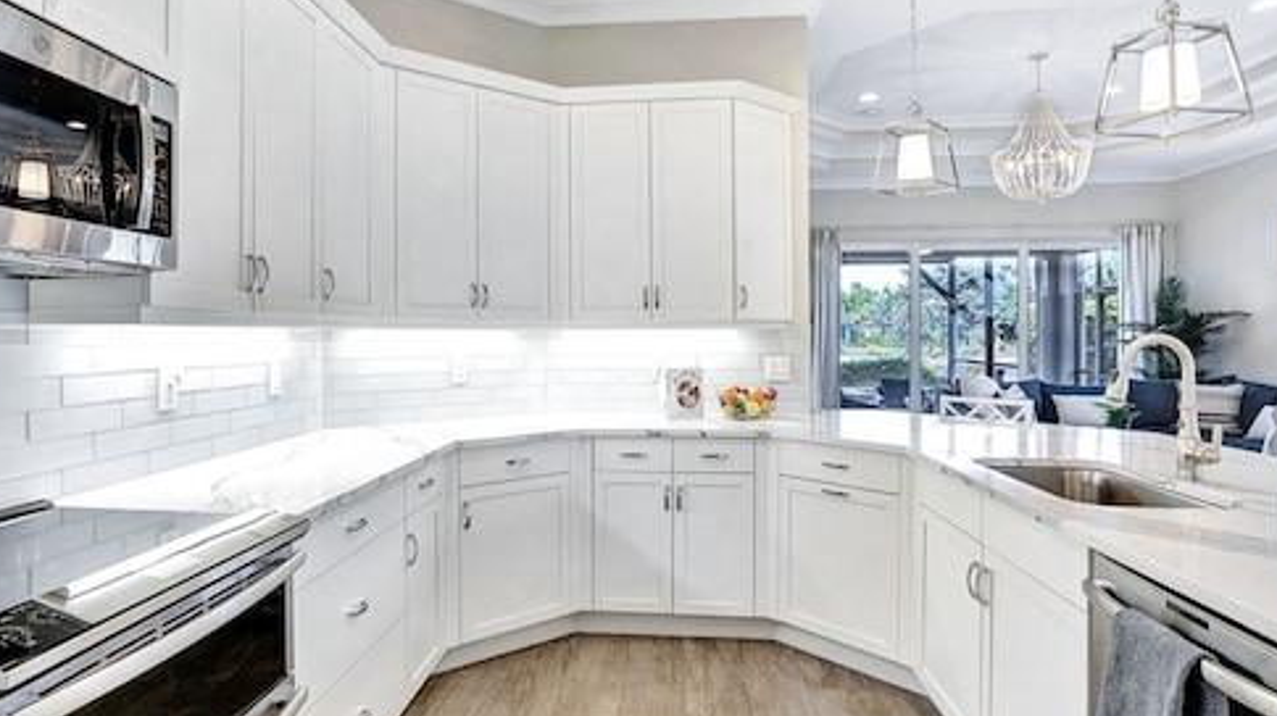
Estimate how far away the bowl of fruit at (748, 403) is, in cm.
357.6
